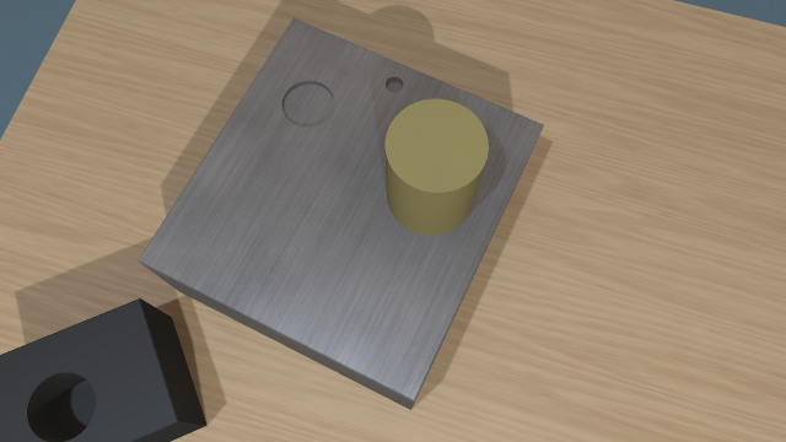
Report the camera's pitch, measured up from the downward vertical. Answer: 19°
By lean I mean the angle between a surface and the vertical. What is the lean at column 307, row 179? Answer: 90°
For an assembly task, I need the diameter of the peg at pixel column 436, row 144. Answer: 38 millimeters
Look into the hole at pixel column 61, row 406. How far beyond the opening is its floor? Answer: 28 millimeters
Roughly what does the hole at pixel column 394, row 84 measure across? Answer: 8 millimeters
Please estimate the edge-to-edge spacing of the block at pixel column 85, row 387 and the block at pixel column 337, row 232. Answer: 13 millimeters
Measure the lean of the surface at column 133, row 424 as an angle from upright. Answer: 90°
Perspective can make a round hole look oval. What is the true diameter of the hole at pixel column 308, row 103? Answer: 24 millimeters
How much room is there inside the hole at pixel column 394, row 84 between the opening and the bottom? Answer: 5 millimeters
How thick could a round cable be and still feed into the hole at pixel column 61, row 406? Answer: 28 millimeters
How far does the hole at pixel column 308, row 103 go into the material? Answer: 3 millimeters
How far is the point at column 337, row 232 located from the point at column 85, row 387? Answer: 138 millimeters
